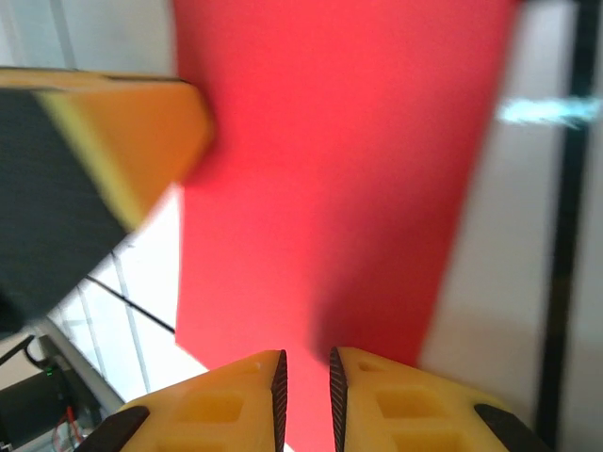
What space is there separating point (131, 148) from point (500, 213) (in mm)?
77

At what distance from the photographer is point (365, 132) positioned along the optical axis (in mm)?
73

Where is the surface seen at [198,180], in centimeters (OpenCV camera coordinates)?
(-3.4, -1.6, 12.2)

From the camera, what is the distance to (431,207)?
0.068 metres

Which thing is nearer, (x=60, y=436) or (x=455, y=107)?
(x=455, y=107)

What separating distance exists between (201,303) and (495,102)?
121mm

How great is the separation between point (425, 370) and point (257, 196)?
0.195ft

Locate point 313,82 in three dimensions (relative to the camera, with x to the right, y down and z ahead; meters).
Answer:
(0.003, -0.031, 0.079)

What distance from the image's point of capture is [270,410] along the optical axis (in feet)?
0.204

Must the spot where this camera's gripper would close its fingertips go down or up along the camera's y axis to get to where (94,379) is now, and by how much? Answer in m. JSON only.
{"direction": "down", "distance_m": 0.098}

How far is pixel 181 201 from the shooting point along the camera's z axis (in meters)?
0.134

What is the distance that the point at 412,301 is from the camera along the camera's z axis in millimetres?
76

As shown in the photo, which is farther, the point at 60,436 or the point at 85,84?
the point at 60,436

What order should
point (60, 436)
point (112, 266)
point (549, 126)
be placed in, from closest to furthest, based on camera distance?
point (549, 126) → point (112, 266) → point (60, 436)

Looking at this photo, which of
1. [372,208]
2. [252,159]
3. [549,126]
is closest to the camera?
[549,126]

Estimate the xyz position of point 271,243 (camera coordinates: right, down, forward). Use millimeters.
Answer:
(-8, 4, 103)

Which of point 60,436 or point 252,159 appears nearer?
point 252,159

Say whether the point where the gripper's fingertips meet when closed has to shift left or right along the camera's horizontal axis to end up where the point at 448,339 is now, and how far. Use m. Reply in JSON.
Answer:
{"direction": "right", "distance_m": 0.027}

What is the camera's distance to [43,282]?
8.6 cm

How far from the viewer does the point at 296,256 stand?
0.320 ft

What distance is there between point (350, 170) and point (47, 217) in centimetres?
6.6

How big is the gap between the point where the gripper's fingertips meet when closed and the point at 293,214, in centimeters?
3.9

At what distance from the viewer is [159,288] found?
0.171 m

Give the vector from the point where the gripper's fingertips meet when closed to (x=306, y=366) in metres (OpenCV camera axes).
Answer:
(0.000, 0.005, 0.014)

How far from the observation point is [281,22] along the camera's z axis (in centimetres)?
8.1

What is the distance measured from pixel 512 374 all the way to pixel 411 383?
18mm
